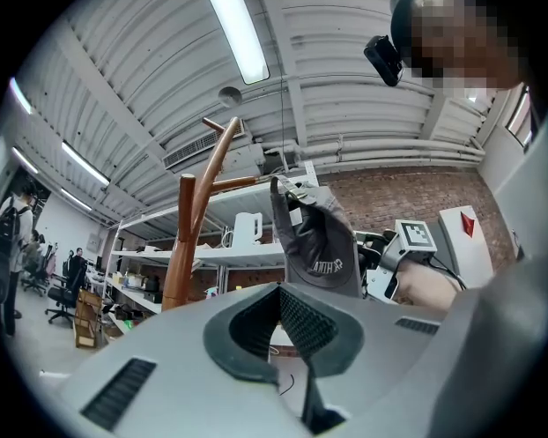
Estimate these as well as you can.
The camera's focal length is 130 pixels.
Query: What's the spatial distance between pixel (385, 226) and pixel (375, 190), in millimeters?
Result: 472 millimeters
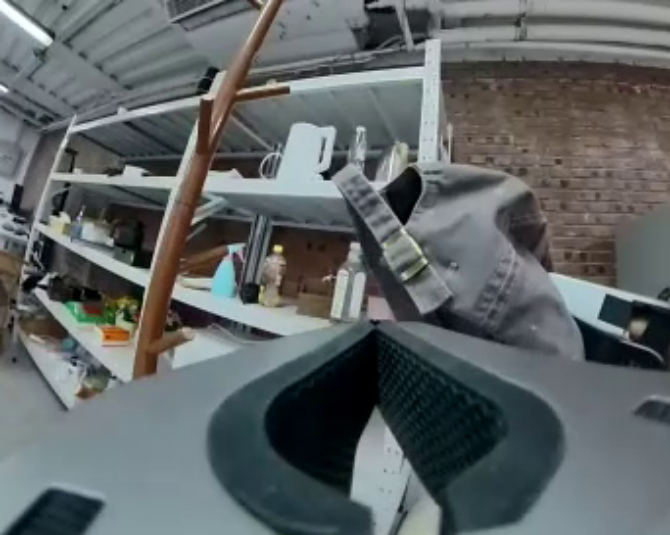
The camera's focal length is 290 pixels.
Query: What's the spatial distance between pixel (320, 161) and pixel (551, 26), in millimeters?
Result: 1406 millimeters
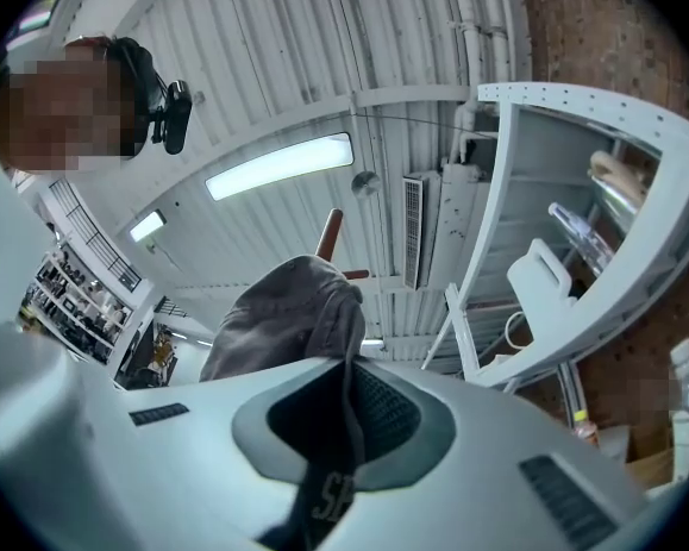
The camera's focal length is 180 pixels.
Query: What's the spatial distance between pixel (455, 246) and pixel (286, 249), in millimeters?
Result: 1865 millimeters
